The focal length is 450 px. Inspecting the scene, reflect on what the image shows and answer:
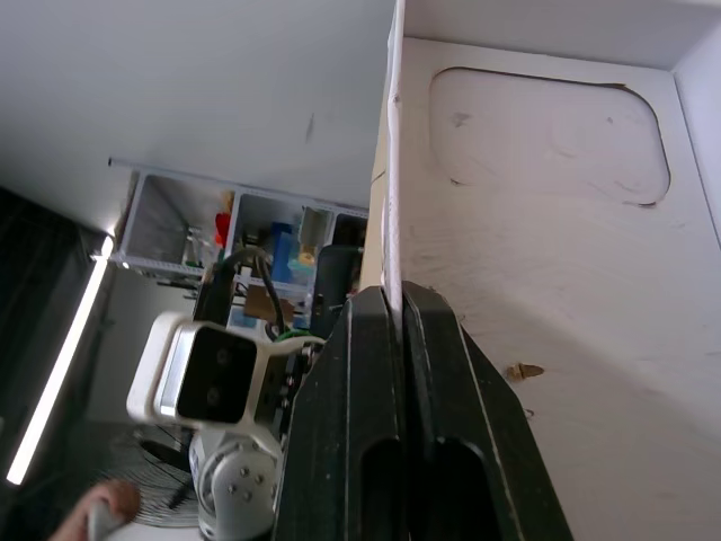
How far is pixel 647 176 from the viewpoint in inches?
6.34

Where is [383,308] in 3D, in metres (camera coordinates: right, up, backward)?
(0.005, -0.007, -0.078)

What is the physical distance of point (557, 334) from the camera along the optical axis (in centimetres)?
12.7

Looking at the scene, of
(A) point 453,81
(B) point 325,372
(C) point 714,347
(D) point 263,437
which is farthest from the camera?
(D) point 263,437

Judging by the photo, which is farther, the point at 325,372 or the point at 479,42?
the point at 479,42

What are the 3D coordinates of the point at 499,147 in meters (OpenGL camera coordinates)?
(0.052, 0.043, -0.158)

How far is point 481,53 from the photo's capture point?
17.2 centimetres

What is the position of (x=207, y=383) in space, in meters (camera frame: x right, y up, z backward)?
(-0.064, -0.050, -0.194)

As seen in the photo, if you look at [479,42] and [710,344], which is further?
[479,42]

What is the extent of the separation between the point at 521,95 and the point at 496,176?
0.042m

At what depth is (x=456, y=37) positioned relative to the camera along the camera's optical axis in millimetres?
169

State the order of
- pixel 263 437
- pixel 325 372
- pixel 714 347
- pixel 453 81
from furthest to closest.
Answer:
pixel 263 437 > pixel 453 81 > pixel 714 347 > pixel 325 372

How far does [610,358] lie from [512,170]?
69 millimetres

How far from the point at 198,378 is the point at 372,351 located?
145 mm

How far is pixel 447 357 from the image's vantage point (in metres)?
0.067

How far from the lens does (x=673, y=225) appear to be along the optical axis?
0.152 m

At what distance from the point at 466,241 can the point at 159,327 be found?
0.467ft

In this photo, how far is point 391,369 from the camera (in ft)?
0.214

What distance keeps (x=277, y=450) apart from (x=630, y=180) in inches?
7.69

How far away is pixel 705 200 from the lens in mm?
159

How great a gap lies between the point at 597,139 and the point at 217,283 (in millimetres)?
181

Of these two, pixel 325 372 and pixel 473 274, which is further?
pixel 473 274

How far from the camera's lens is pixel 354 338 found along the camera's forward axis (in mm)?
70
